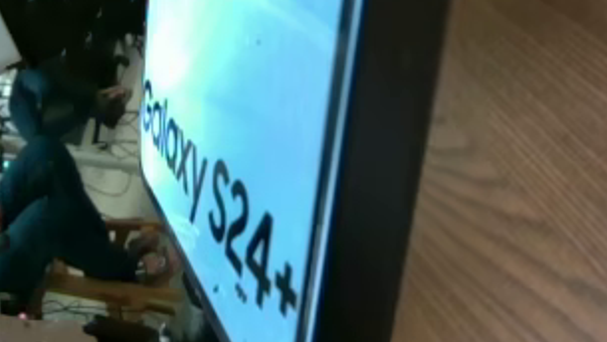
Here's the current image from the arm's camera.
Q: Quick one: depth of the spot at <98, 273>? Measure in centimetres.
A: 203.3 centimetres
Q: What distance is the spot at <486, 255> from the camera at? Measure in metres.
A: 0.359 metres
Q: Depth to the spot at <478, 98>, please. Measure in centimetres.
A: 38.1 centimetres
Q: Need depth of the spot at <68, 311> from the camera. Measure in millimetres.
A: 1924 millimetres
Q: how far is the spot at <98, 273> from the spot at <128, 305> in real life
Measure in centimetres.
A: 14.2 centimetres
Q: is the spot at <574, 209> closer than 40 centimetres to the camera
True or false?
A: True
